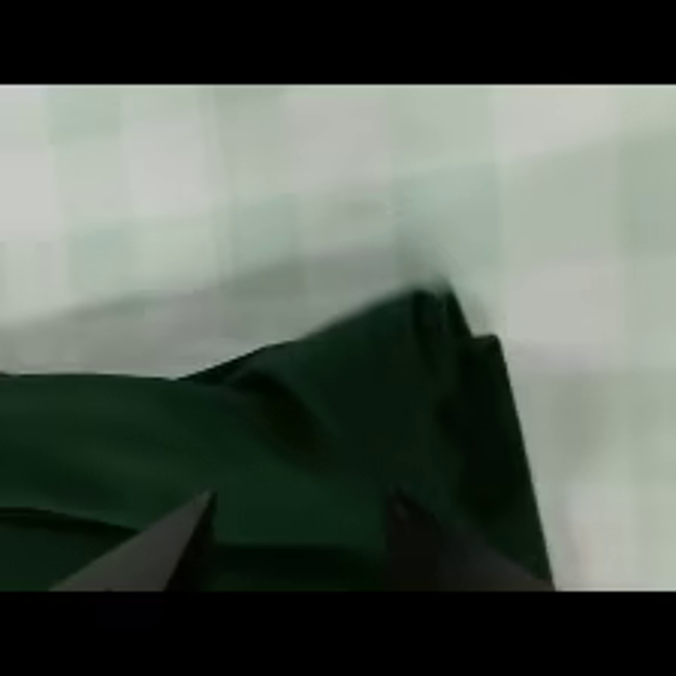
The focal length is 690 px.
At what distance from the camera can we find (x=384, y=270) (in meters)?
0.281

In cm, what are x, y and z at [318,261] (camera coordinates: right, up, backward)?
(1.0, 4.8, -29.1)

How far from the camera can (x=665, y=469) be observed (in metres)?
0.250

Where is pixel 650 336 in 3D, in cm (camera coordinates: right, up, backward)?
(12.8, 1.4, -24.9)

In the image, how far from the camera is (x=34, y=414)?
0.342 meters

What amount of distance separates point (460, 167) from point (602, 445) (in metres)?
0.118

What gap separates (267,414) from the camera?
30.3 cm

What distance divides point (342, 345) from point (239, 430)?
5.9 centimetres

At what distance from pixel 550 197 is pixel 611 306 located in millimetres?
46

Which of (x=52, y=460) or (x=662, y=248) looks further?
(x=52, y=460)

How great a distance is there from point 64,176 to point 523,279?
0.712 feet

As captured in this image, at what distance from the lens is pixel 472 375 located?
0.279 meters

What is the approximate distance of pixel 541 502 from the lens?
0.890 feet

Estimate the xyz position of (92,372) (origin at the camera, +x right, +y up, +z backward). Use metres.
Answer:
(-0.100, 0.001, -0.343)

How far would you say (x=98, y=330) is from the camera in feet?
1.111

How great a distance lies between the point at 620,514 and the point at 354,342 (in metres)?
0.121

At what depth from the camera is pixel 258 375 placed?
308 millimetres

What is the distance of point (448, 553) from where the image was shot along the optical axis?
0.149 metres

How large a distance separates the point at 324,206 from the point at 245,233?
38 mm
